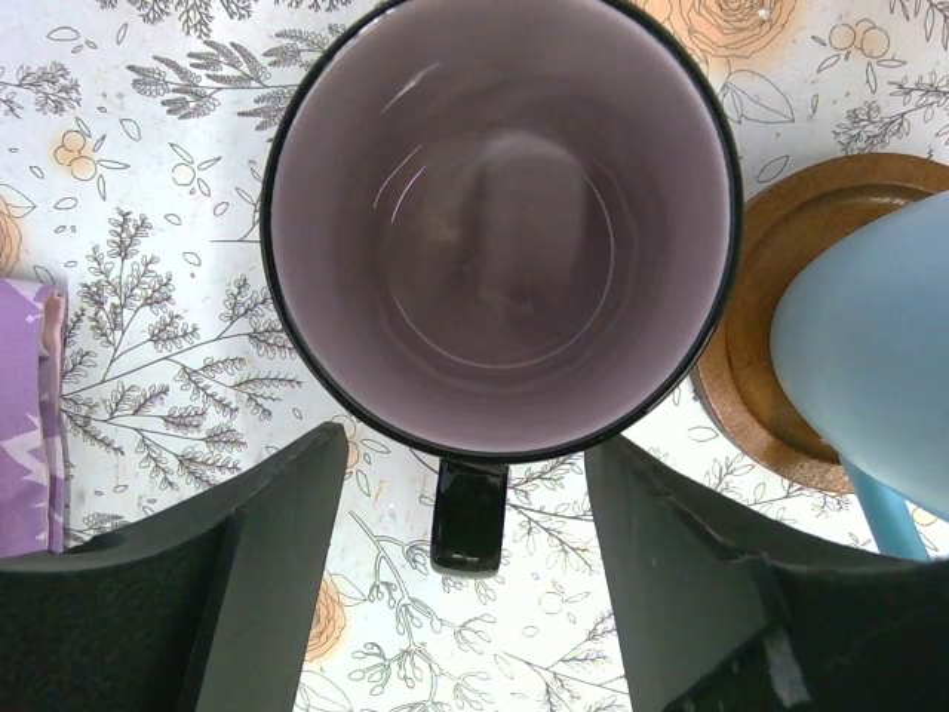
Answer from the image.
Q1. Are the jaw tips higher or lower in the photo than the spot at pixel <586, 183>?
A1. lower

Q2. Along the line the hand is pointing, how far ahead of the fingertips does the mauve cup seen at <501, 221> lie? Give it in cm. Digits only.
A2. 5.5

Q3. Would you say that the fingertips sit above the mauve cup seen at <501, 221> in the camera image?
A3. no

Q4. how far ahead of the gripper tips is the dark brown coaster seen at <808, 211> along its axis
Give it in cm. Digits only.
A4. 7.1

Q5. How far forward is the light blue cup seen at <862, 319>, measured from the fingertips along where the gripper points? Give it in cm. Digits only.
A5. 0.7

